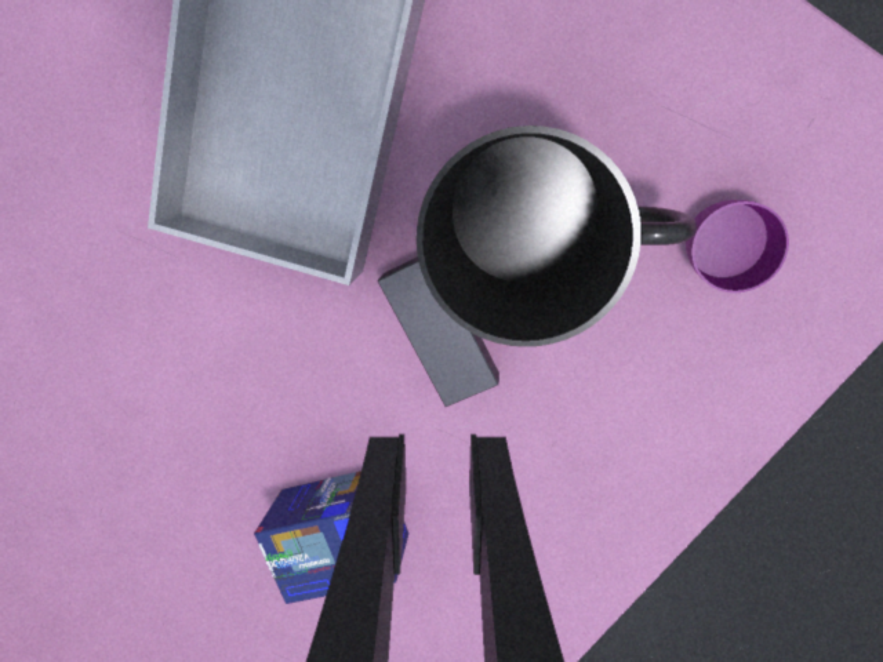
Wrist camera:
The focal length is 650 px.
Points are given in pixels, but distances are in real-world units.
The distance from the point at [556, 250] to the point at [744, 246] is 0.103 m.
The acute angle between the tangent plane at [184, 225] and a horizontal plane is 88 deg.
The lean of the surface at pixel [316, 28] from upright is 90 deg.
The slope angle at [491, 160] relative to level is 0 deg.
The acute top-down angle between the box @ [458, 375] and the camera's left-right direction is 63 deg.
